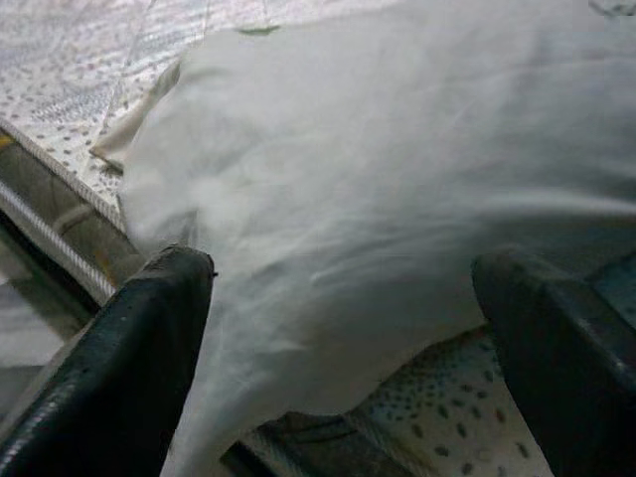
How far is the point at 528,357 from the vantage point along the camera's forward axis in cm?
8.0

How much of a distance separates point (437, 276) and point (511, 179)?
0.197ft

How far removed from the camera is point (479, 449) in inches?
8.84

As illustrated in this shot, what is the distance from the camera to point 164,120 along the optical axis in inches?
11.56

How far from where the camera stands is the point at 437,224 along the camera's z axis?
16.9 cm

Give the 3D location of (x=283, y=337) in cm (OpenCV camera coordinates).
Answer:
(-1.4, 4.1, 16.3)

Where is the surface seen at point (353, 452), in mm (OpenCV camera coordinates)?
(21, 127, 237)

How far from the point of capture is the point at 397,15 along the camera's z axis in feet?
0.897

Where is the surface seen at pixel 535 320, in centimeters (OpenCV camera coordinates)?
(4.1, 1.6, 7.6)

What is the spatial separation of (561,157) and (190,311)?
19.7 cm

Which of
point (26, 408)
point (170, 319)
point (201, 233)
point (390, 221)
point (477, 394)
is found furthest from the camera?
point (477, 394)

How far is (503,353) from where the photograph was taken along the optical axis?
3.60 inches

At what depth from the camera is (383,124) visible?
7.64 inches

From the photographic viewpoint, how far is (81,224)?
0.364 meters

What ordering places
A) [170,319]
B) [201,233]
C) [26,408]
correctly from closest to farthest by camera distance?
1. [26,408]
2. [170,319]
3. [201,233]

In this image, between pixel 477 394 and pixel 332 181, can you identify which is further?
pixel 477 394

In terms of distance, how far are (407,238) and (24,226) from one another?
0.462 meters

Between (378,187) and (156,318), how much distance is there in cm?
12.2

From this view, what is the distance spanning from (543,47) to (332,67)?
0.127 m

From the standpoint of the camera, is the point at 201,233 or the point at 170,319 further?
the point at 201,233

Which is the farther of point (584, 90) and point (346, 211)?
point (584, 90)

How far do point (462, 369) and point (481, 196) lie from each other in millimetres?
119

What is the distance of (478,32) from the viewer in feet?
0.813
